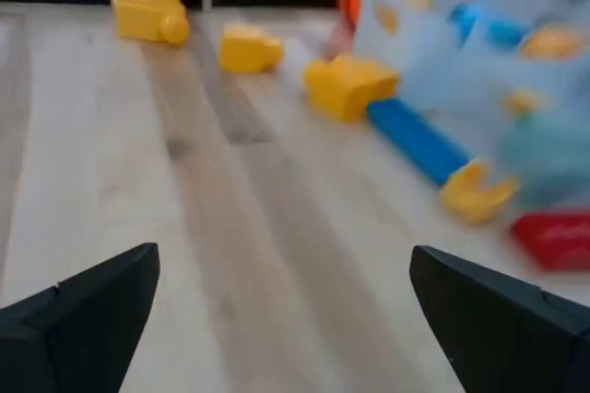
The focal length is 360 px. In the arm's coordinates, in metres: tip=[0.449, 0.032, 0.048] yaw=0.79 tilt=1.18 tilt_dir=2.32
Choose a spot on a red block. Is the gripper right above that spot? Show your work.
Red block: pixel (559, 237)
Going straight down, the gripper lands at: (266, 351)
Error right in the picture ≈ 0.167 m
Error up in the picture ≈ 0.063 m
Picture right, in the arm's axes = (cos(yaw), sin(yaw)) = (cos(0.79), sin(0.79)) = (0.704, 0.710)
Picture up, in the arm's axes = (-sin(yaw), cos(yaw)) = (-0.710, 0.704)
Move = error right * picture right + error up * picture up = 0.167 * (0.704, 0.710) + 0.063 * (-0.710, 0.704) = (0.073, 0.163) m
Target = tip + move = (0.449, 0.032) + (0.073, 0.163) = (0.522, 0.195) m
Distance to move = sqrt(0.073^2 + 0.163^2) = 0.179 m
Lined up (within 0.02 m)? 0.179 >= 0.02, so no
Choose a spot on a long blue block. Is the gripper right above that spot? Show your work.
Long blue block: pixel (423, 138)
Going straight down, the gripper lands at: (266, 351)
Error right in the picture ≈ 0.122 m
Error up in the picture ≈ 0.159 m
Picture right, in the arm's axes = (cos(yaw), sin(yaw)) = (cos(0.79), sin(0.79)) = (0.704, 0.710)
Picture up, in the arm's axes = (-sin(yaw), cos(yaw)) = (-0.710, 0.704)
Move = error right * picture right + error up * picture up = 0.122 * (0.704, 0.710) + 0.159 * (-0.710, 0.704) = (-0.027, 0.199) m
Target = tip + move = (0.449, 0.032) + (-0.027, 0.199) = (0.422, 0.231) m
Distance to move = sqrt((-0.027)^2 + 0.199^2) = 0.201 m
Lined up (within 0.02 m)? 0.201 >= 0.02, so no
